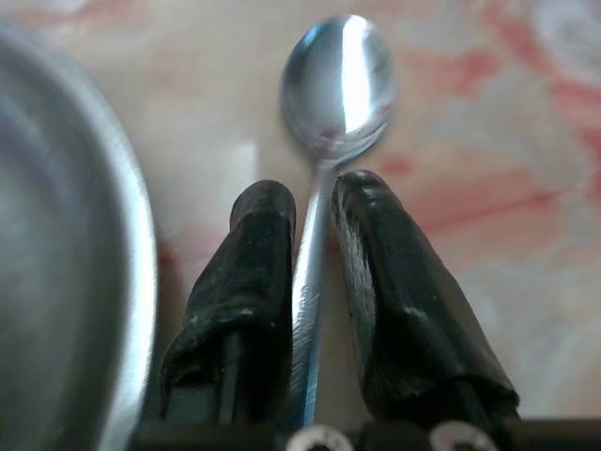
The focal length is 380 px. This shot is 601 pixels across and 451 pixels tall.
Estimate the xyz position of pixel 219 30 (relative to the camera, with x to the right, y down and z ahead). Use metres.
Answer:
(-0.032, -0.077, 0.153)

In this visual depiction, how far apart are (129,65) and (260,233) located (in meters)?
0.106

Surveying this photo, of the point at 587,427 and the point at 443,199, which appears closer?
the point at 587,427

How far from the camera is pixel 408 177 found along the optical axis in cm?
12.5

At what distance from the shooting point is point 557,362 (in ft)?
0.342

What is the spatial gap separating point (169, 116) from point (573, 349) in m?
0.143

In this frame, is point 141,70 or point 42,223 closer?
point 42,223

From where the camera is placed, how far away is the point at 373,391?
0.066 meters

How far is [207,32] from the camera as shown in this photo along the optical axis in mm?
153

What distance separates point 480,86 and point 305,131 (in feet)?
0.267

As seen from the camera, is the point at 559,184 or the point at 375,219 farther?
the point at 559,184

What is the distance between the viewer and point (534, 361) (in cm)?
10.4

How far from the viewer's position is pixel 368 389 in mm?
67

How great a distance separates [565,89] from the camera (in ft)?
0.539

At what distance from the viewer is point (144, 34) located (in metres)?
0.149

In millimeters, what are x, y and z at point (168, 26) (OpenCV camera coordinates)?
(-53, -79, 153)

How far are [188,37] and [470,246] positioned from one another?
0.131m
